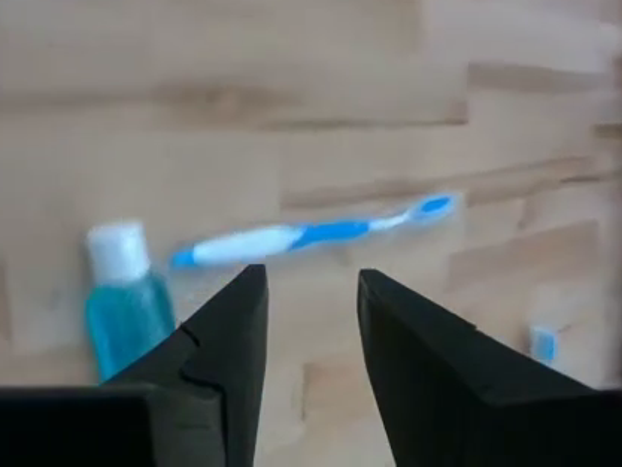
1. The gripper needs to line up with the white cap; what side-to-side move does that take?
From here, 71mm left.
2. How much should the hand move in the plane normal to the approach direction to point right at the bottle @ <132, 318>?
It's 67mm left and 56mm down.
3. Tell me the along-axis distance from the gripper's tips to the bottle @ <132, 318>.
The bottle @ <132, 318>: 72mm.
